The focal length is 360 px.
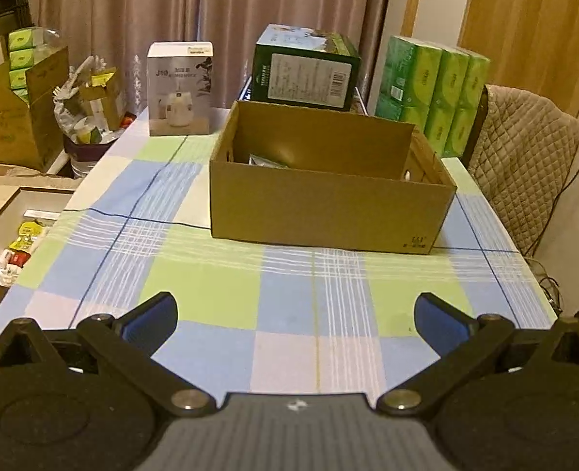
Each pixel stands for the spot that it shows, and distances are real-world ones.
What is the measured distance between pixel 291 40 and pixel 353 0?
3.040ft

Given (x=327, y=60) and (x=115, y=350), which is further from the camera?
(x=327, y=60)

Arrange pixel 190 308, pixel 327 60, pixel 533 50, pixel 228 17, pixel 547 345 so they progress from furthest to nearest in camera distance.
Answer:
1. pixel 228 17
2. pixel 533 50
3. pixel 327 60
4. pixel 190 308
5. pixel 547 345

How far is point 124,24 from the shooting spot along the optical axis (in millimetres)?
1406

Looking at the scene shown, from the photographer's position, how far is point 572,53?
27.59 inches

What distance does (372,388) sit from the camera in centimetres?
35.8

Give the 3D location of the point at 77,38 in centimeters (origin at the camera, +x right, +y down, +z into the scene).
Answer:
(-108.9, -96.9, 139.7)

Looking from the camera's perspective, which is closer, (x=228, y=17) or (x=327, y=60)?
(x=327, y=60)

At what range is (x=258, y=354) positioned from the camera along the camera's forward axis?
1.247 feet

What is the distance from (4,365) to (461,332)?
125 mm

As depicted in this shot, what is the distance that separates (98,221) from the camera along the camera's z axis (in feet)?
1.65

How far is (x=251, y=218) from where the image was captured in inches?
19.23

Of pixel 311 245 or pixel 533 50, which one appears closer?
pixel 311 245

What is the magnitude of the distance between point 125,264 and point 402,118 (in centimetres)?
58.8

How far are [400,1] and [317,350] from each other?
4.314ft

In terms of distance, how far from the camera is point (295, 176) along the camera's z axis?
1.450ft

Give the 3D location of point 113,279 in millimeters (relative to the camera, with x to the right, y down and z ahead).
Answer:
(-227, 60, 427)

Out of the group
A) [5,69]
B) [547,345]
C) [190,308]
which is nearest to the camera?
[547,345]

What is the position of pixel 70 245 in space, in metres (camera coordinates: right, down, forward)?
(-0.319, 0.019, 0.457)

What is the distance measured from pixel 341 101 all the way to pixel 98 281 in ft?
1.76

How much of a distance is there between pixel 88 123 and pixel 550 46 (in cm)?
147.9

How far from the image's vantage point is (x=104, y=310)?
38.7 cm

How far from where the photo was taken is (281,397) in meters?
0.06
